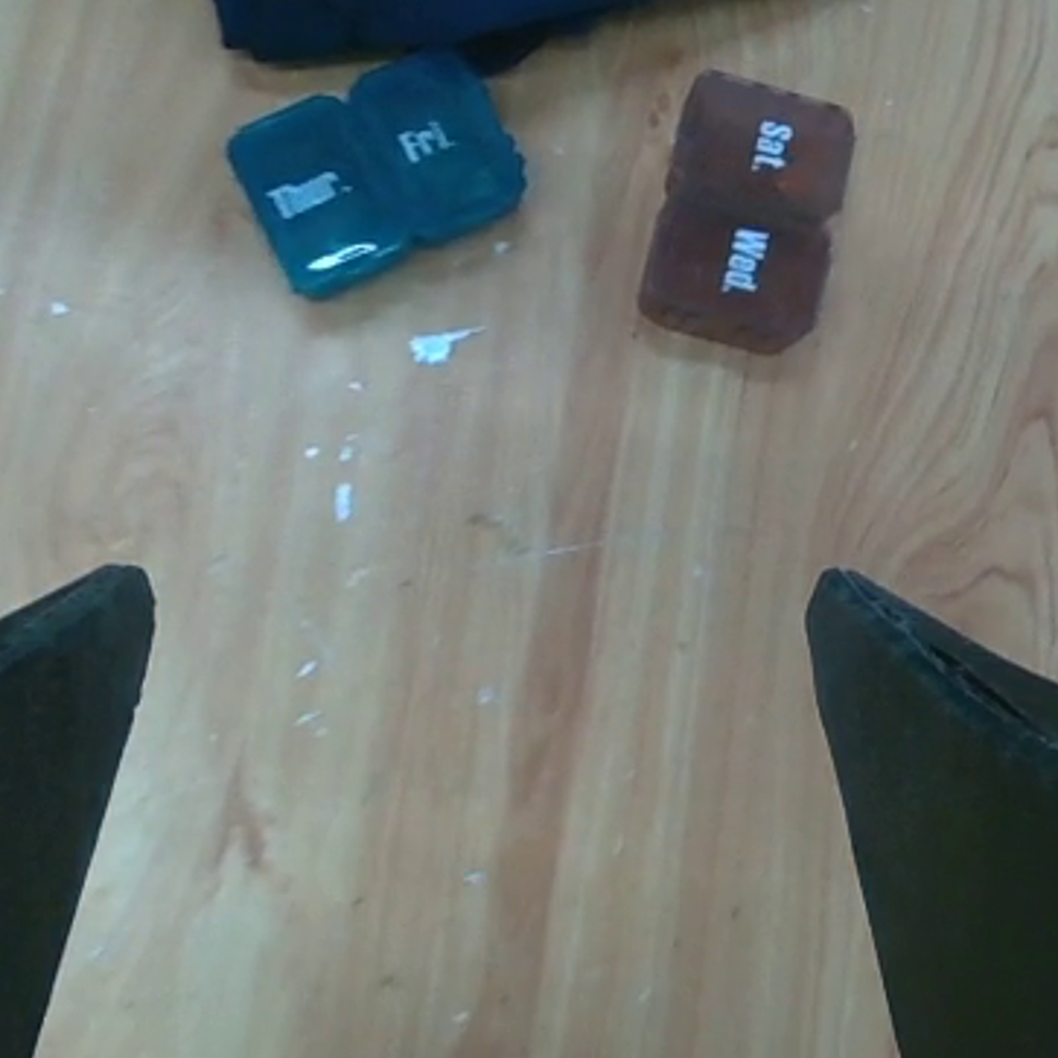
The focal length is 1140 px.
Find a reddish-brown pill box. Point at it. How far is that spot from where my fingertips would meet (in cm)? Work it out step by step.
Where the fingertips would meet: at (475, 600), depth ≈ 14.9 cm
Reddish-brown pill box: at (762, 153), depth ≈ 25.5 cm
Forward = object depth - fingertip depth = 25.5 - 14.9 = 10.6 cm
Right of the fingertips ≈ 6.0 cm
Down from the fingertips ≈ -8.6 cm
Total distance = sqrt(forward^2 + right^2 + down^2) = sqrt(10.6^2 + 6.0^2 + (-8.6)^2) = 14.9 cm
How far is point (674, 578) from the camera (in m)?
0.264
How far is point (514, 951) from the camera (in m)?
0.249
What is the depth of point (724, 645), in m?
0.262
